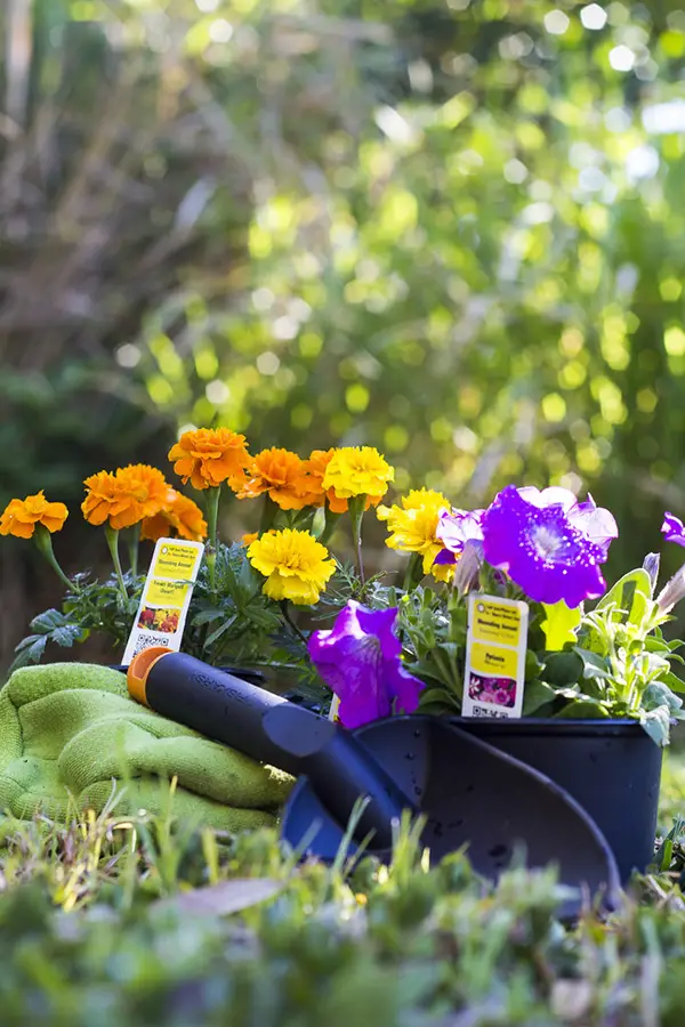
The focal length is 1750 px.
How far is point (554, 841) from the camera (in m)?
0.844
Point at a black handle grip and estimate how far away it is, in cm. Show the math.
Position in the image: (280, 740)
Opposite edges: (152, 664), (401, 813)
Size in pixels = sqrt((401 - 152)^2 + (813 - 664)^2) = 290 px
Real size ≈ 14.6 cm
Depth = focal length * real size / size in pixels = 1750 * 14.6 / 290 = 88.1 cm
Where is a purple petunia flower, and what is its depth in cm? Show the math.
Position in the image: (545, 548)
Opposite edges: (489, 508), (604, 589)
Size in pixels = sqrt((604 - 489)^2 + (589 - 508)^2) = 141 px
Real size ≈ 7.1 cm
Depth = focal length * real size / size in pixels = 1750 * 7.1 / 141 = 88.1 cm
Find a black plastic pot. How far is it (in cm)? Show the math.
Position in the image: (591, 774)
Opposite edges: (454, 717), (655, 819)
Size in pixels = sqrt((655 - 454)^2 + (819 - 717)^2) = 225 px
Real size ≈ 11.2 cm
Depth = focal length * real size / size in pixels = 1750 * 11.2 / 225 = 87.1 cm
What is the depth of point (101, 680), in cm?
102.9
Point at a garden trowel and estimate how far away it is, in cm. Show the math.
Position in the image: (385, 777)
Opposite edges: (128, 681), (614, 863)
Size in pixels = sqrt((614 - 128)^2 + (863 - 681)^2) = 519 px
Real size ≈ 25.8 cm
Depth = focal length * real size / size in pixels = 1750 * 25.8 / 519 = 87.0 cm
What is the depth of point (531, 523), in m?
0.894
